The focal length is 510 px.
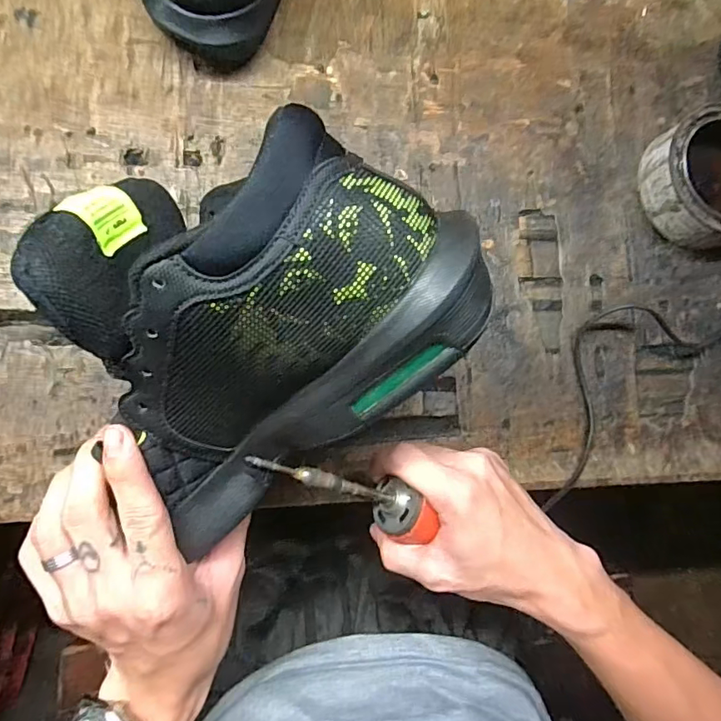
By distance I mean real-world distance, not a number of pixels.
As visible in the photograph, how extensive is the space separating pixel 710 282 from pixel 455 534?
1.036 feet

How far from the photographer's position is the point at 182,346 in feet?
0.678

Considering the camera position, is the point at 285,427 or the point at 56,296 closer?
the point at 56,296

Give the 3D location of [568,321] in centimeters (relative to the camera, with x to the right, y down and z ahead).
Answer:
(16.8, -3.2, 40.5)

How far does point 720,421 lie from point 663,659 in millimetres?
202

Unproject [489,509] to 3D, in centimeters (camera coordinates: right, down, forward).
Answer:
(7.5, 8.6, 29.8)

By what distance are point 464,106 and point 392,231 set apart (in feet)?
0.846

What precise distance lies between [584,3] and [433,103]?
169mm

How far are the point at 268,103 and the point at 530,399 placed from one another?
11.99 inches

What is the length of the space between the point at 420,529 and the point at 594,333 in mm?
217

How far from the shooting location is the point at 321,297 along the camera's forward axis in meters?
0.207

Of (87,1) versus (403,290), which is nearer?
(403,290)

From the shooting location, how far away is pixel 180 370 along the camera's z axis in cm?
21.6

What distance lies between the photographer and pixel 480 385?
393 mm

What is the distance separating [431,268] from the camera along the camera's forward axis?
215mm

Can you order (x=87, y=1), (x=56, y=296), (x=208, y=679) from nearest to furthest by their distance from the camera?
(x=56, y=296) < (x=208, y=679) < (x=87, y=1)

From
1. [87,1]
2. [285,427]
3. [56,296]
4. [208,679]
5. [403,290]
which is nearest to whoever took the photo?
[56,296]

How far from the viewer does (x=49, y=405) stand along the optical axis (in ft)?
1.175

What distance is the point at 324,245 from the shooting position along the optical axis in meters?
0.200

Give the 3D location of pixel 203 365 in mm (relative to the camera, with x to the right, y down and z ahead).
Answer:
(-65, 1, 215)

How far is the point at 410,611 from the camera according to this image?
43.1 cm

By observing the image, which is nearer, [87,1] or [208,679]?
[208,679]

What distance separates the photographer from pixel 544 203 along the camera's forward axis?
1.341 ft
